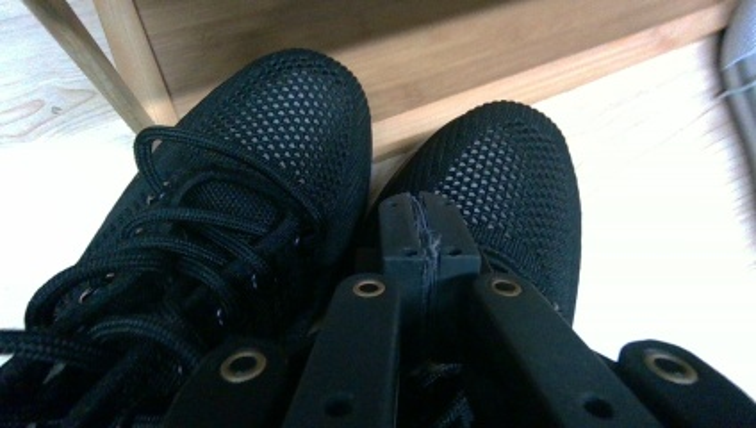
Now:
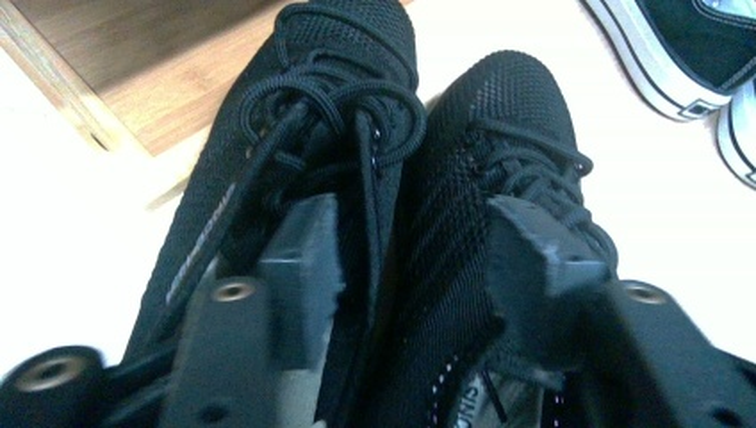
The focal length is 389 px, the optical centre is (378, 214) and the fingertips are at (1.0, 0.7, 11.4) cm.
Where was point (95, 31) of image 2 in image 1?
[191, 31]
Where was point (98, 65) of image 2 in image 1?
[184, 67]
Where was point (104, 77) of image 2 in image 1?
[185, 81]
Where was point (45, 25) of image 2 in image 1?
[149, 16]
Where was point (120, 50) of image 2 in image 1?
[208, 56]
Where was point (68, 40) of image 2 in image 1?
[166, 35]
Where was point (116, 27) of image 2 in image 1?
[214, 31]
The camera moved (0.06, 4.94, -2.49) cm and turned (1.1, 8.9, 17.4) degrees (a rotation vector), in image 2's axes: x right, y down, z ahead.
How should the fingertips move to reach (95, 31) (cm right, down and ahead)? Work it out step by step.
Match in image 1: (191, 31)
Lens distortion: small
With the camera's turn undone = (191, 31) rotated by (-1.1, -8.9, -17.4) degrees = (61, 101)
Disparity in y = 101 − 31 = 70 px
Pixels from centre = 101 − 214 = -113 px
Depth = (focal length × move down − pixels from centre × move ahead) ÷ disparity = (389 × 4.94 − (-113) × (-2.49)) ÷ 70 = (1921.66 − 281.37) ÷ 70 = 1640.29 ÷ 70 = 23.4 cm
Right of the camera ≈ -17.2 cm
Down from the camera ≈ -11.2 cm
Offset = (right, down, depth) − fingertips = (-17.2, -11.2, 23.4) − (1.0, 0.7, 11.4) = (-18.2, -11.9, 12.0) cm
Between the fingers? no
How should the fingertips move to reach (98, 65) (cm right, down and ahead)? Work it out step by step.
Match in image 1: (184, 67)
Lens distortion: small
With the camera's turn undone = (184, 67) rotated by (-1.1, -8.9, -17.4) degrees = (64, 141)
Disparity in y = 141 − 65 = 76 px
Pixels from centre = 141 − 214 = -73 px
Depth = (focal length × move down − pixels from centre × move ahead) ÷ disparity = (389 × 4.94 − (-73) × (-2.49)) ÷ 76 = (1921.66 − 181.77) ÷ 76 = 1739.89 ÷ 76 = 22.9 cm
Right of the camera ≈ -16.7 cm
Down from the camera ≈ -8.9 cm
Offset = (right, down, depth) − fingertips = (-16.7, -8.9, 22.9) − (1.0, 0.7, 11.4) = (-17.7, -9.6, 11.5) cm
Between the fingers? no
